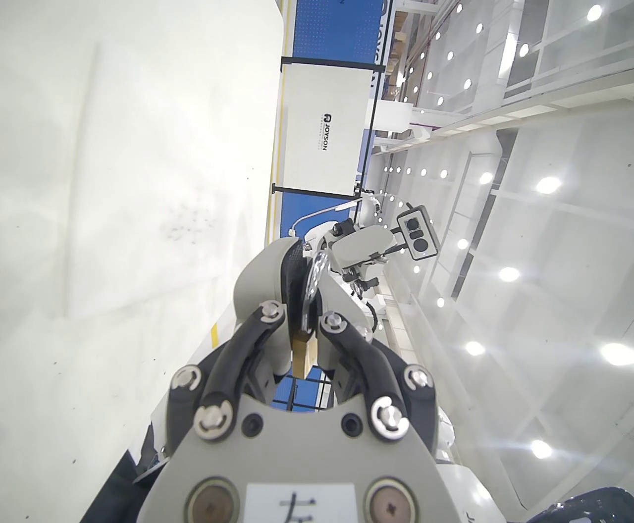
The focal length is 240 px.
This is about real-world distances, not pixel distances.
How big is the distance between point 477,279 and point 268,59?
25.399 feet

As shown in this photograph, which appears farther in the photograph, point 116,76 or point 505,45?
point 505,45

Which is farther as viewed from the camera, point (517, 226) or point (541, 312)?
point (517, 226)

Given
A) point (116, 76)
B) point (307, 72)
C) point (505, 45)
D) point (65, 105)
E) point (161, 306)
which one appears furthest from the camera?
point (505, 45)

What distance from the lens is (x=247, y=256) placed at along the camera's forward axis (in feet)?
1.915

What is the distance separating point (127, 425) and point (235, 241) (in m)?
0.324

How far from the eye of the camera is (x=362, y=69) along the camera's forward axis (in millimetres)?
2529

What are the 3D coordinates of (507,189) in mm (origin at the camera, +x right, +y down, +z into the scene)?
(4802, -1735, 5443)

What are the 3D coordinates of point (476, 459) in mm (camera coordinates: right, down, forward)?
(4786, 5622, 6201)

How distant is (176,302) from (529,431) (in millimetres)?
7898

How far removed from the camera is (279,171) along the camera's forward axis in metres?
3.160

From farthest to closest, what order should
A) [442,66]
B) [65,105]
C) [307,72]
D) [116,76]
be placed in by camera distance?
[442,66]
[307,72]
[116,76]
[65,105]

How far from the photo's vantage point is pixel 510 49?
468.5 cm

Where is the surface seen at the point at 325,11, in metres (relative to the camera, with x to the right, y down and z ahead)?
(0.183, -2.644, 2.326)

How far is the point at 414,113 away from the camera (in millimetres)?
7030

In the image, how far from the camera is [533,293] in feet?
16.015

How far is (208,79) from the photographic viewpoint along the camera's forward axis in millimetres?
273

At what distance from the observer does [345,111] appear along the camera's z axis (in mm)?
2732

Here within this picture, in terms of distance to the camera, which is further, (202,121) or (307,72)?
(307,72)

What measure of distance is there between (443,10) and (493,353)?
384.35 inches

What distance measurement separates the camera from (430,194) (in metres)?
8.196

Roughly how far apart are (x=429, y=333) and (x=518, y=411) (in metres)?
3.159

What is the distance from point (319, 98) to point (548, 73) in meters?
4.897
